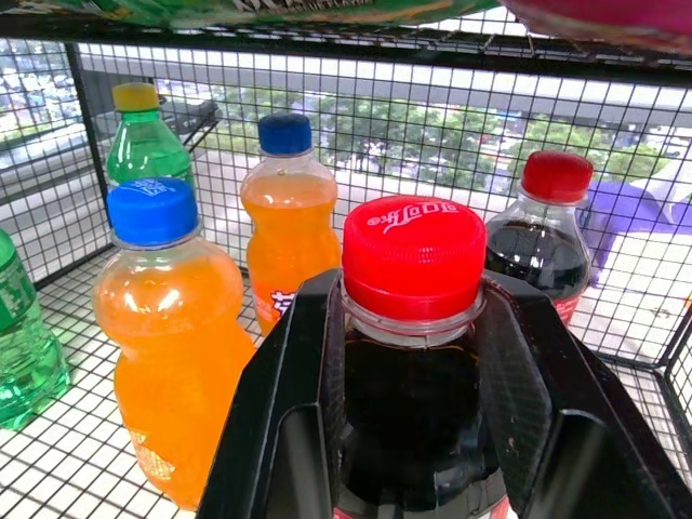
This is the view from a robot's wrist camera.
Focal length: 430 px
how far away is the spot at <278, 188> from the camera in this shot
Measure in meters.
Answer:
Around 0.241 meters
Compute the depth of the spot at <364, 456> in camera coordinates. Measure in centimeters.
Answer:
Around 8.8 centimeters
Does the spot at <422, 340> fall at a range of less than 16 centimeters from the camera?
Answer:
Yes
